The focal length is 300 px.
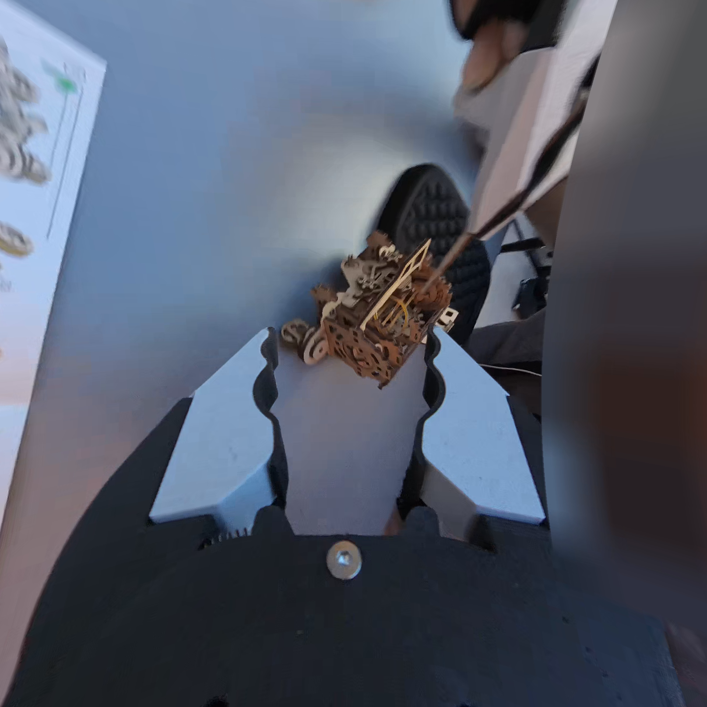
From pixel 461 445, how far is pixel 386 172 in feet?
0.80

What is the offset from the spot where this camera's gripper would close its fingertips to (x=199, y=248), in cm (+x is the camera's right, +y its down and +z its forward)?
(-8.4, -4.3, 1.0)

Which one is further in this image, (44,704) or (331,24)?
(331,24)

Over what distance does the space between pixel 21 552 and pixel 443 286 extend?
0.850 ft

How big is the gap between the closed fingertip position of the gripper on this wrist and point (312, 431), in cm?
11.8

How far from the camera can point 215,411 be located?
0.09 metres

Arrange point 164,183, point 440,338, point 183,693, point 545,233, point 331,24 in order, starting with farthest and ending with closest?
point 545,233
point 331,24
point 164,183
point 440,338
point 183,693

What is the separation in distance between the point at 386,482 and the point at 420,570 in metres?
0.29

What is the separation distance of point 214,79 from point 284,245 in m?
0.09

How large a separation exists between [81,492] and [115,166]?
0.16 metres

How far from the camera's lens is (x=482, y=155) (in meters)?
0.34

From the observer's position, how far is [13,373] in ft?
0.40

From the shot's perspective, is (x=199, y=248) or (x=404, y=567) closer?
(x=404, y=567)

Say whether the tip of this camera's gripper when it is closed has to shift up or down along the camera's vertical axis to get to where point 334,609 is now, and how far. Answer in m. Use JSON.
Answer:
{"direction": "down", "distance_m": 0.053}

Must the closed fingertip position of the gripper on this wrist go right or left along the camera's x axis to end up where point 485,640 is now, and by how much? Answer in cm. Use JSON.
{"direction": "right", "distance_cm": 1.9}

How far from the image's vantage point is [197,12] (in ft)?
0.48

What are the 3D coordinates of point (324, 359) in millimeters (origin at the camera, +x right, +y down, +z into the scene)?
(-23, 5, 234)

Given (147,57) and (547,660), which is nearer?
(547,660)

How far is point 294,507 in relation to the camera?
23.8cm

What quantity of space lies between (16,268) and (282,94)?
0.544 feet

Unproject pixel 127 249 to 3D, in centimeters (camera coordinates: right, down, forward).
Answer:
(-10.9, -5.0, 14.3)

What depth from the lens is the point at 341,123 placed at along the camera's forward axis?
0.21 m

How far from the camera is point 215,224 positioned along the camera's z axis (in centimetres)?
16.7

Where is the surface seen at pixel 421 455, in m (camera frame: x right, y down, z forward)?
(0.017, 0.025, 0.072)

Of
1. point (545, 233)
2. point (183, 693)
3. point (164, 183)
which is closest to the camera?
point (183, 693)

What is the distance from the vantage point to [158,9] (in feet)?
0.45

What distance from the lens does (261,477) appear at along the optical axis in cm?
6.9
